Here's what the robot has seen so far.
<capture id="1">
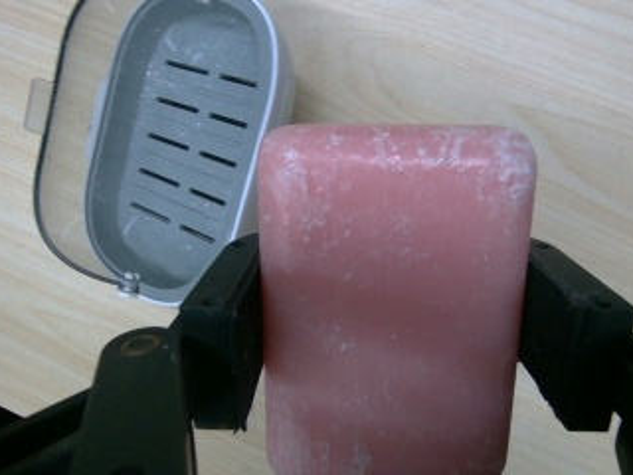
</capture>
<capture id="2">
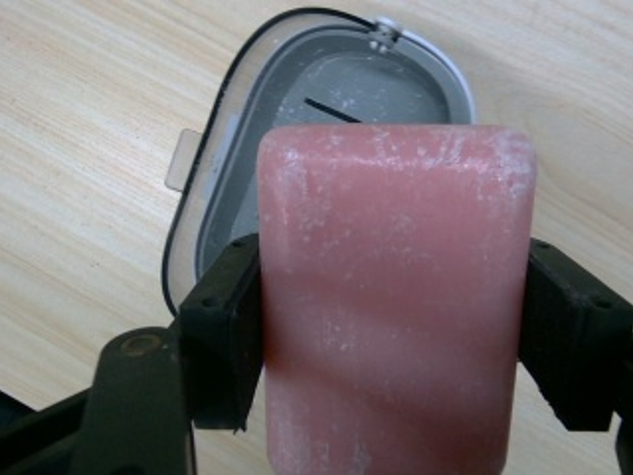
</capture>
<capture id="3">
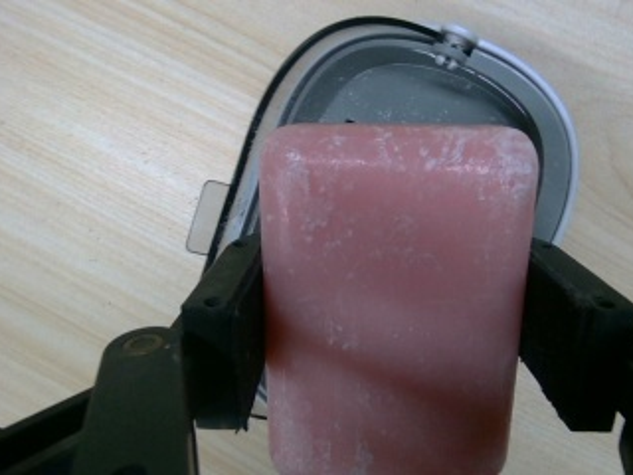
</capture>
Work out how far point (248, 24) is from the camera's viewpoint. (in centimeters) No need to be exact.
16
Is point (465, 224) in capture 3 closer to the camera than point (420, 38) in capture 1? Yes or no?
yes
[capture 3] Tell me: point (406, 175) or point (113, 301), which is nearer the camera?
point (406, 175)
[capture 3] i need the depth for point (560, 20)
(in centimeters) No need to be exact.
14
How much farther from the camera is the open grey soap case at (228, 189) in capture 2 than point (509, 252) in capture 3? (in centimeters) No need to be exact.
10
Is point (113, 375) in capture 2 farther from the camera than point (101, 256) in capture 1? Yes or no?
no
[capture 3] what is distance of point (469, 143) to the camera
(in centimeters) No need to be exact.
7
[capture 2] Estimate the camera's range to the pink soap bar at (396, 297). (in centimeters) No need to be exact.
8
